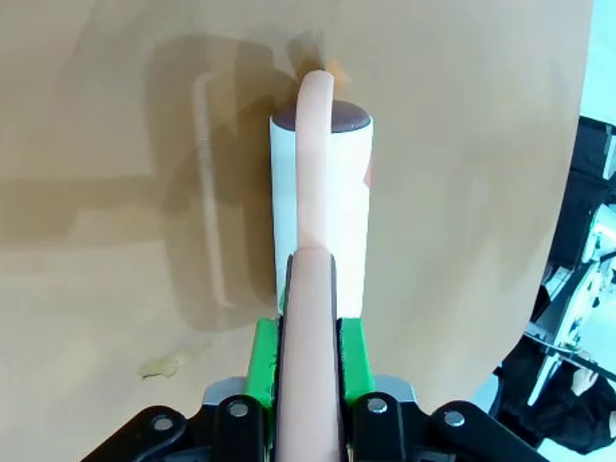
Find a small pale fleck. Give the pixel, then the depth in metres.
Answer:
(160, 361), 0.203 metres

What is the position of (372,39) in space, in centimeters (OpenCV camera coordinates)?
(3.2, -9.5, 22.8)

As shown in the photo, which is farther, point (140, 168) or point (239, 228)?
point (239, 228)

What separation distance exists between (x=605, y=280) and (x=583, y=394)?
55.0cm

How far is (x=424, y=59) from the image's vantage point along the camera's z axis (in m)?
0.267

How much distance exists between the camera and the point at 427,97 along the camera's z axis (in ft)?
0.929

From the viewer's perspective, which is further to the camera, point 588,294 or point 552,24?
point 588,294

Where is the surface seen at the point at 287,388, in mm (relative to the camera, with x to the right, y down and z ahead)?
(-5, 39, 116)

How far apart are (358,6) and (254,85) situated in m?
0.071

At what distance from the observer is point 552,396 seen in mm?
1966

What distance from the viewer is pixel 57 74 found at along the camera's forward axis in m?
0.131

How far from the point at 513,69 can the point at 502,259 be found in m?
0.218

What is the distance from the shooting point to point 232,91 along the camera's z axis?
0.182 m

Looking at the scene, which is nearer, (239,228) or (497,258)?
(239,228)

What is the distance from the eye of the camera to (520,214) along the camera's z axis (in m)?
0.493

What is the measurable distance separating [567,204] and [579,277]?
285 mm

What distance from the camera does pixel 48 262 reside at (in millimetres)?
151

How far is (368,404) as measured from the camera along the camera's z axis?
0.104m
